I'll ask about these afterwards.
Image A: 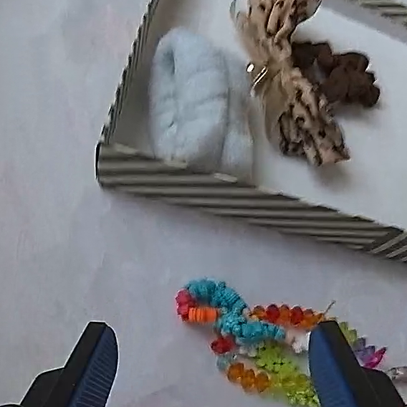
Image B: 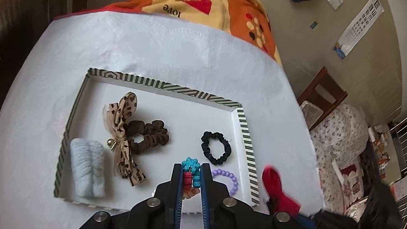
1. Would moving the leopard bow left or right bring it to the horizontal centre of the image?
right
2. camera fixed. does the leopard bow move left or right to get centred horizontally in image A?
left
